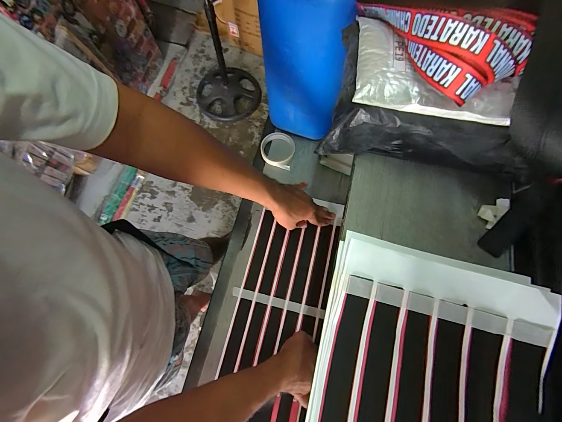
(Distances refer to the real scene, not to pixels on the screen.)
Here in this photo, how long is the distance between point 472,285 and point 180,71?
2.017 m

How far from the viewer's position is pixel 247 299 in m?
0.571

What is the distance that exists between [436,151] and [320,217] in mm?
313

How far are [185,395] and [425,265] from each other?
33.2 centimetres

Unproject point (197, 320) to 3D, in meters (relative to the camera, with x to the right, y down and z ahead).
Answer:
(-0.415, 0.544, 1.289)

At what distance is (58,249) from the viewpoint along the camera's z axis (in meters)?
0.255

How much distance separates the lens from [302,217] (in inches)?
21.04

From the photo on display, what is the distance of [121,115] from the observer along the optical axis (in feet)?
0.968

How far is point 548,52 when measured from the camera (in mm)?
298

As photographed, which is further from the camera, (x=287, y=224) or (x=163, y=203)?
(x=163, y=203)

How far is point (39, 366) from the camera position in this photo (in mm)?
231

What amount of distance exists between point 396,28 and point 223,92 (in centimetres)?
158.3

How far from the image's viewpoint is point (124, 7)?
138.1 centimetres

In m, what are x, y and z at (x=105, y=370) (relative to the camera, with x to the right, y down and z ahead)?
(-0.196, 0.178, 0.292)

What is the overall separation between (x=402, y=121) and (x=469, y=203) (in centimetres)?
15.4

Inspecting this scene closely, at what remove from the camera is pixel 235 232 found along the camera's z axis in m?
0.633

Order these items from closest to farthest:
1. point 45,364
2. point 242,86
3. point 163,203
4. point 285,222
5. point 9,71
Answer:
point 9,71, point 45,364, point 285,222, point 163,203, point 242,86

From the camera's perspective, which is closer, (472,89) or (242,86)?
(472,89)

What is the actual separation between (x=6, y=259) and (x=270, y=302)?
1.429ft

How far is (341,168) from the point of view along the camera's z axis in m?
0.639

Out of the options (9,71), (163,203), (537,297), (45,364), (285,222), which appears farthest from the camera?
(163,203)

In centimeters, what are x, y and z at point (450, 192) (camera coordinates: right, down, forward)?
(22.7, -2.4, 34.8)

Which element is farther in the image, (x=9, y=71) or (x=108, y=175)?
(x=108, y=175)
